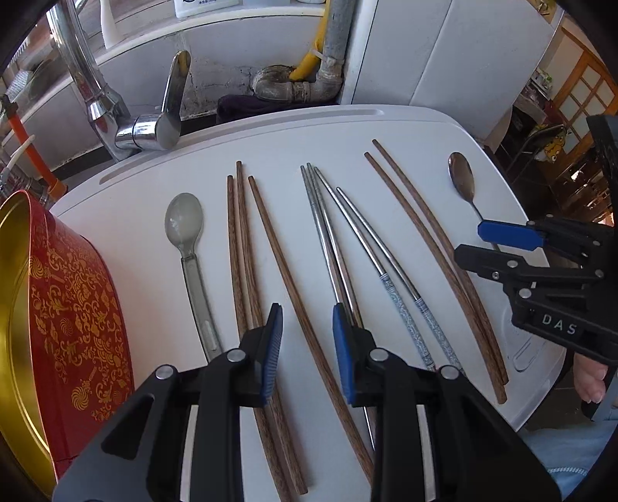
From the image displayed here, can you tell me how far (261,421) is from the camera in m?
0.111

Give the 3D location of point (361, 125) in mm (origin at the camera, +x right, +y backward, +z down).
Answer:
(58, -218, -134)

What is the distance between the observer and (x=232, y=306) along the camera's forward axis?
140mm

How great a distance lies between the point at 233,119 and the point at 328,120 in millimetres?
125

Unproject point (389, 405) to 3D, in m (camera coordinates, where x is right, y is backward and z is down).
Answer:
(0.022, -0.051, 0.041)

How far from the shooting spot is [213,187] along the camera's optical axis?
0.175 m

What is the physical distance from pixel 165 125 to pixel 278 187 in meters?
0.128

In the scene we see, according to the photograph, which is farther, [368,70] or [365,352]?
[368,70]

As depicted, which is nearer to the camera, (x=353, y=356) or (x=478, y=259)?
(x=353, y=356)

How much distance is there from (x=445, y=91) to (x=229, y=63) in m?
0.298

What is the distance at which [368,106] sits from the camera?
23.9 cm

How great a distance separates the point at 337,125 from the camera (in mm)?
215

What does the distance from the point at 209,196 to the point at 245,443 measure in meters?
0.178

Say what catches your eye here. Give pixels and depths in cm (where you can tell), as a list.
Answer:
- white board [278, 139]: 20.0 cm
- grey spoon [185, 228]: 15.8 cm
- single wooden chopstick [294, 294]: 14.4 cm
- chrome faucet [116, 116]

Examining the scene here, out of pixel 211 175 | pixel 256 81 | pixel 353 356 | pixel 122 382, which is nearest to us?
pixel 353 356

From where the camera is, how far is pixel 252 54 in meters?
0.220

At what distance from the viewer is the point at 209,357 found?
12.5 centimetres

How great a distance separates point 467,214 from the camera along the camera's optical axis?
0.182m
